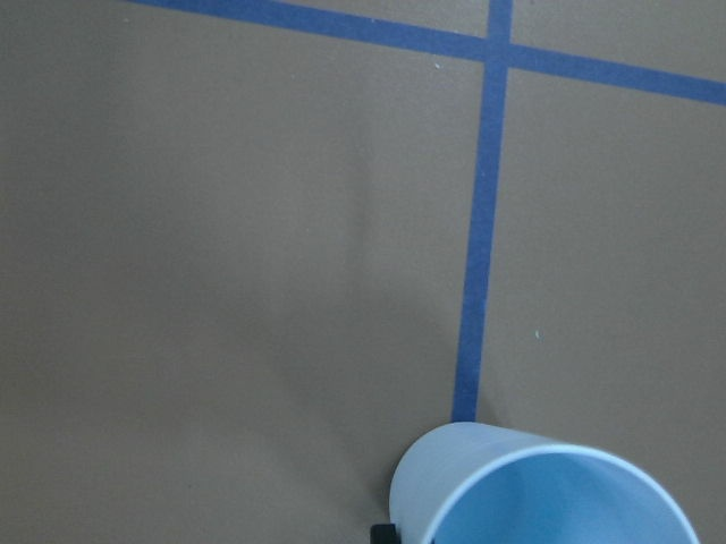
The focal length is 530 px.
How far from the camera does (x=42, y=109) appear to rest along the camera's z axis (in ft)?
0.609

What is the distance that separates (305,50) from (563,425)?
0.180 m

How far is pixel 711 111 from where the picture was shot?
22.7cm

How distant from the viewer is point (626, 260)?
220mm

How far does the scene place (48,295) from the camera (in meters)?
0.185

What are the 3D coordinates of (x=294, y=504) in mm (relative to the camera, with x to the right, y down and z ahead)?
(-26, 86, 197)

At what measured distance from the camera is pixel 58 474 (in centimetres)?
18.4

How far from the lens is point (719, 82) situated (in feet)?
0.749

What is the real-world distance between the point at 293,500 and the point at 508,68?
0.189 metres

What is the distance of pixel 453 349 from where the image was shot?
0.207m

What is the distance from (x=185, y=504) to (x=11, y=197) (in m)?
0.125

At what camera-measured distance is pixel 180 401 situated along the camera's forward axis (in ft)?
0.627

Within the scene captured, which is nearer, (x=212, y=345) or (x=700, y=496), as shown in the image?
(x=212, y=345)

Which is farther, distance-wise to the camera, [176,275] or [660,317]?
[660,317]

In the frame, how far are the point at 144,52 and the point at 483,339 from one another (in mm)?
167

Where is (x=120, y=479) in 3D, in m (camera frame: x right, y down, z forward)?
(-0.086, 0.073, 0.187)

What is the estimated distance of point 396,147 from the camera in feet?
0.673

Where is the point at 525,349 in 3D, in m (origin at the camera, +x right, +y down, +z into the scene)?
(0.065, 0.030, 0.212)

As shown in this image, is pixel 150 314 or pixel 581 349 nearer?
pixel 150 314

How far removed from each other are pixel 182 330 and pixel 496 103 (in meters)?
0.150
